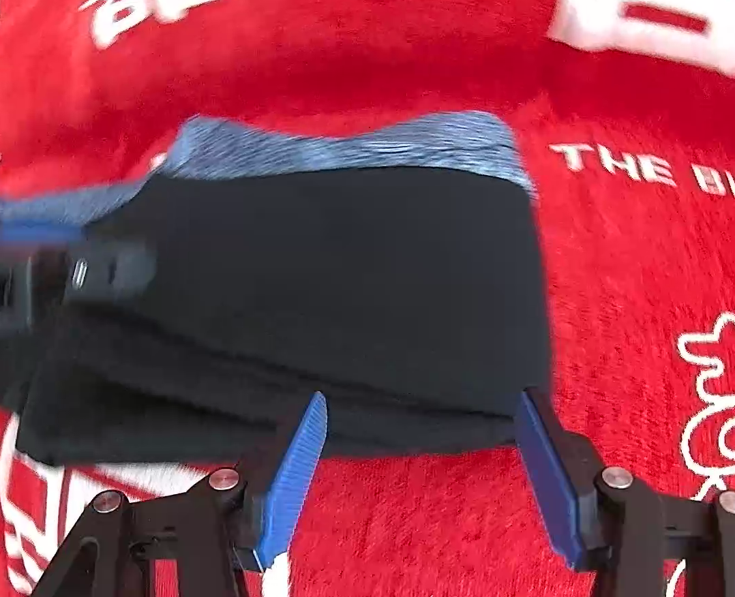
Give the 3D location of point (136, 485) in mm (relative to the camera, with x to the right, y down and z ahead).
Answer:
(-155, 121, 226)

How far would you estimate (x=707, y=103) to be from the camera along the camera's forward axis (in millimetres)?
254

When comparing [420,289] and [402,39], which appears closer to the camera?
[420,289]

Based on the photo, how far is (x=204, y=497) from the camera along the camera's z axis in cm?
7.4

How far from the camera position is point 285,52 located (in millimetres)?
306

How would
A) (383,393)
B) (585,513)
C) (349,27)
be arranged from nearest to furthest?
1. (585,513)
2. (383,393)
3. (349,27)

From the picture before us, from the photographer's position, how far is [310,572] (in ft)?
0.69

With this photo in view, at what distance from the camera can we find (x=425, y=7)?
0.26m

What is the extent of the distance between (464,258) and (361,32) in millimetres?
211

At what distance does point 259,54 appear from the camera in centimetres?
30.9

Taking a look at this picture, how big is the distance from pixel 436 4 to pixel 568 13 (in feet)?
0.33

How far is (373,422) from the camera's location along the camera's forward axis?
19.3cm

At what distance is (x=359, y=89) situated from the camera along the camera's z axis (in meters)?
0.33

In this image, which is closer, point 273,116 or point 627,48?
point 627,48

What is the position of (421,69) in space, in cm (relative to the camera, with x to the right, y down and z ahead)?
(4.0, -18.8, 30.7)

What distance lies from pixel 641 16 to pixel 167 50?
40.3 cm

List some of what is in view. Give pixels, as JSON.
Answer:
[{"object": "grey-blue waistband", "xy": [440, 146]}]

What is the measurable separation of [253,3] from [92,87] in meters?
0.22
